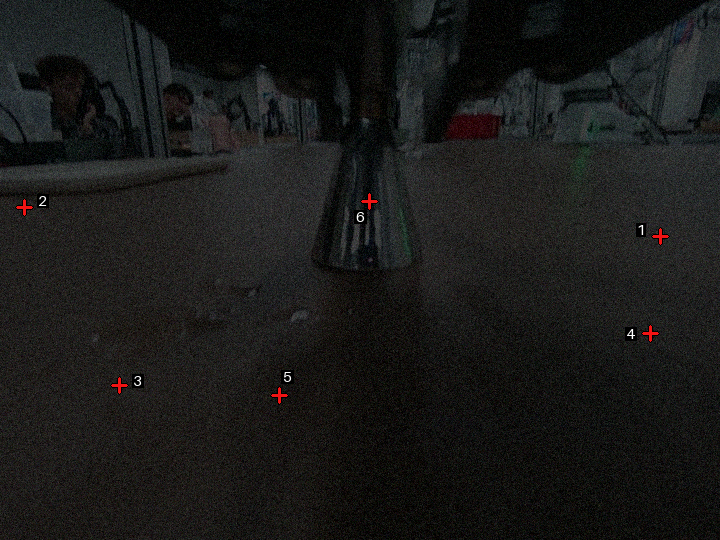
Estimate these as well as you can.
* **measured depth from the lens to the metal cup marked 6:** 0.143 metres.
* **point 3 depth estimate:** 0.081 metres.
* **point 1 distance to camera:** 0.180 metres.
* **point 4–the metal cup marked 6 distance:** 0.085 metres.
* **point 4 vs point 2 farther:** Point 2.
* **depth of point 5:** 0.077 metres.
